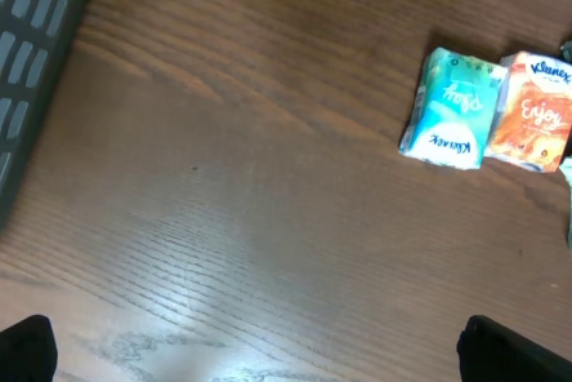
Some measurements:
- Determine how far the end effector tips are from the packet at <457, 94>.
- 0.253m
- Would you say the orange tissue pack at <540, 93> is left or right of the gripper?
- right
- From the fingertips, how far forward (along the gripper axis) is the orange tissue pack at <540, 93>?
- 0.211m
